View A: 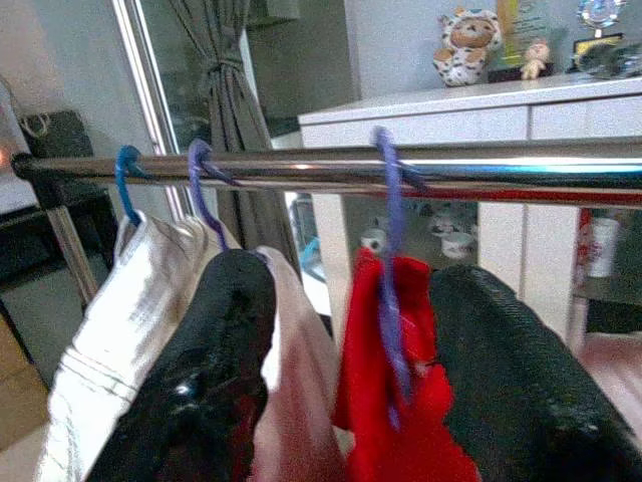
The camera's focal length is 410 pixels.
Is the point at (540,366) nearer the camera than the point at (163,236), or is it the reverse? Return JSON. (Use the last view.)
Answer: {"value": "point at (540,366)"}
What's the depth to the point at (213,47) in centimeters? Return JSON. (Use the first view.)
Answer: {"value_cm": 128.5}
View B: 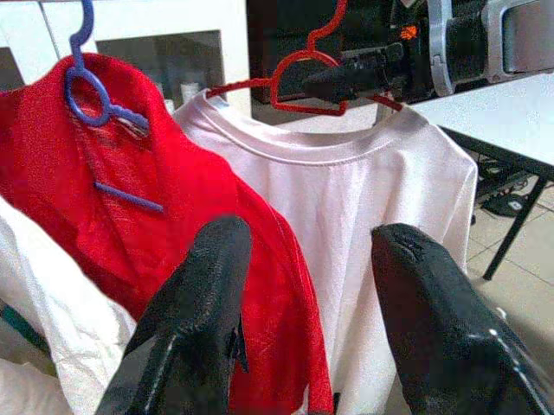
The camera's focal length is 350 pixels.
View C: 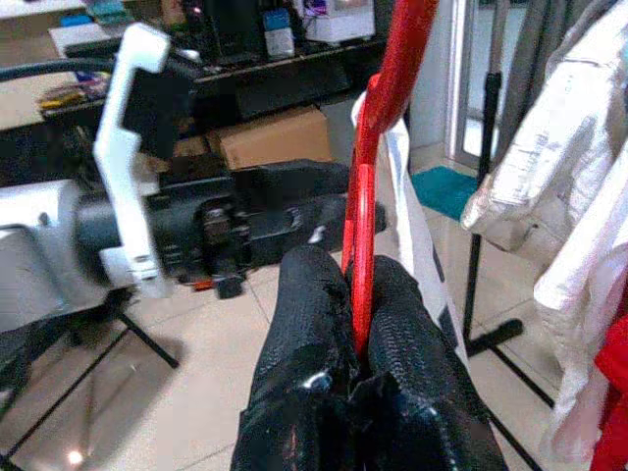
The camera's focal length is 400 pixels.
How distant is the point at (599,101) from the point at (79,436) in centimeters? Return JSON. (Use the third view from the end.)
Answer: {"value_cm": 58.1}
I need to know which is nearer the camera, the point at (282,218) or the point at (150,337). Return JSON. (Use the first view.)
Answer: {"value": "point at (150,337)"}
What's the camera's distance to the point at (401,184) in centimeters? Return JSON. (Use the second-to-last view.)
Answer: {"value_cm": 33.1}
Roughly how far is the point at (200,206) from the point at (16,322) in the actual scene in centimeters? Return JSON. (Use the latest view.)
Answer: {"value_cm": 9.4}
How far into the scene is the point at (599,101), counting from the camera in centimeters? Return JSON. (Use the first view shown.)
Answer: {"value_cm": 47.0}
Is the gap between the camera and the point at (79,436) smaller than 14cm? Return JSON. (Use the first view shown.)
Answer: {"value": false}
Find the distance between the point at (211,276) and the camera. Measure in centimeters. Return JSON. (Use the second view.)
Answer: {"value_cm": 7.0}
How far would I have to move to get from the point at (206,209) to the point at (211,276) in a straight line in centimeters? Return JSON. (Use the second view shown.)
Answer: {"value_cm": 18.2}
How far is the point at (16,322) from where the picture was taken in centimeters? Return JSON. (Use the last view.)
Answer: {"value_cm": 16.9}
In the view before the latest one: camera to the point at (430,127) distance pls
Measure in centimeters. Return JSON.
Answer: {"value_cm": 31.7}
